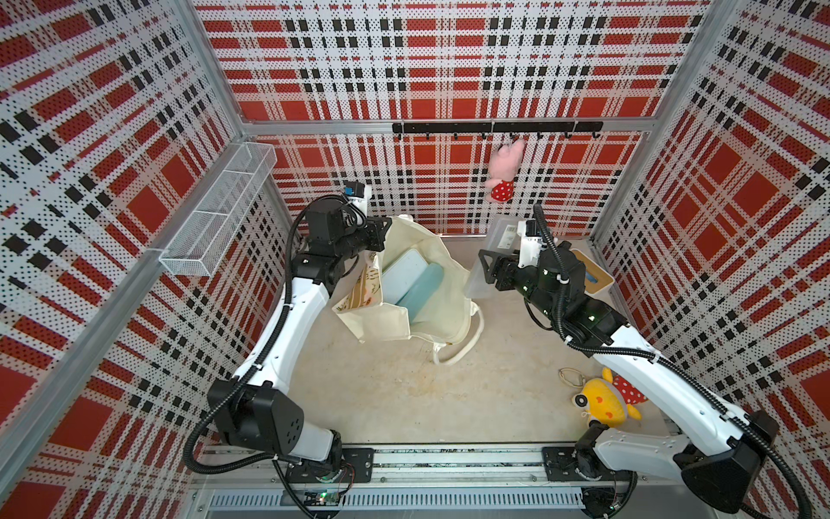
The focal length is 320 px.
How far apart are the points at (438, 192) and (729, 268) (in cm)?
82.3
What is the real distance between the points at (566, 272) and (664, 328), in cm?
66.5
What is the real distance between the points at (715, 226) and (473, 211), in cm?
70.9
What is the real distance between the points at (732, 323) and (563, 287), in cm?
52.7
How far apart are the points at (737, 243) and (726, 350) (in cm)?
24.5
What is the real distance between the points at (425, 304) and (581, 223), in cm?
70.8
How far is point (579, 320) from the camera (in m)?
0.496
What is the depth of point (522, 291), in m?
0.595
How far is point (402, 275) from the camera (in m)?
0.933
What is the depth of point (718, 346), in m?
0.745
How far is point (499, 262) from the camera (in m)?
0.607
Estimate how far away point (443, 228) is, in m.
1.283
